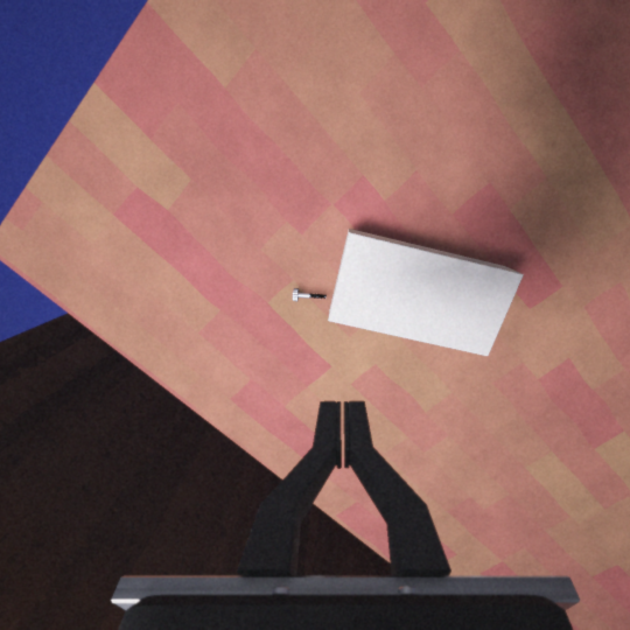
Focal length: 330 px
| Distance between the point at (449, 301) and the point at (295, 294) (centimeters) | 16 |
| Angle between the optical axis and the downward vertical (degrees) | 21 |
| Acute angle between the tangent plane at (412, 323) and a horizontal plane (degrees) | 0 |
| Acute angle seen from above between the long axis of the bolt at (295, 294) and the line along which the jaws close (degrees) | 4 |
